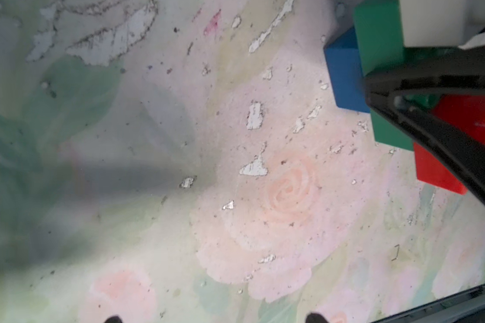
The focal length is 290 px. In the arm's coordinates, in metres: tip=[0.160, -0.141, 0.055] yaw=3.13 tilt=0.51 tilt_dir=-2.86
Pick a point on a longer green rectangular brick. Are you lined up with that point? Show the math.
Longer green rectangular brick: at (379, 27)
Going straight down, the gripper lands at: (169, 245)
Offset right in the picture: about 0.079 m
Offset up in the picture: about 0.085 m
Picture right, in the arm's axes = (cos(yaw), sin(yaw)) = (cos(3.13), sin(3.13)) = (-1.000, 0.012)
Picture up, in the arm's axes = (-sin(yaw), cos(yaw)) = (-0.012, -1.000)
Move = offset right * picture right + offset up * picture up = 0.079 * (-1.000, 0.012) + 0.085 * (-0.012, -1.000) = (-0.080, -0.084) m
New position = tip + move = (0.160, -0.141) + (-0.080, -0.084) = (0.080, -0.225) m
Distance to move = sqrt((-0.080)^2 + (-0.084)^2) = 0.116 m
Lined up (within 0.02 m)? 0.116 >= 0.02, so no
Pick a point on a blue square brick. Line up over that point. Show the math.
Blue square brick: at (342, 77)
Going straight down, the gripper lands at: (169, 245)
Offset right in the picture: about 0.087 m
Offset up in the picture: about 0.066 m
Picture right, in the arm's axes = (cos(yaw), sin(yaw)) = (cos(3.13), sin(3.13)) = (-1.000, 0.012)
Picture up, in the arm's axes = (-sin(yaw), cos(yaw)) = (-0.012, -1.000)
Move = offset right * picture right + offset up * picture up = 0.087 * (-1.000, 0.012) + 0.066 * (-0.012, -1.000) = (-0.088, -0.065) m
New position = tip + move = (0.160, -0.141) + (-0.088, -0.065) = (0.072, -0.206) m
Distance to move = sqrt((-0.088)^2 + (-0.065)^2) = 0.109 m
Lined up already (within 0.02 m)? 0.109 >= 0.02, so no
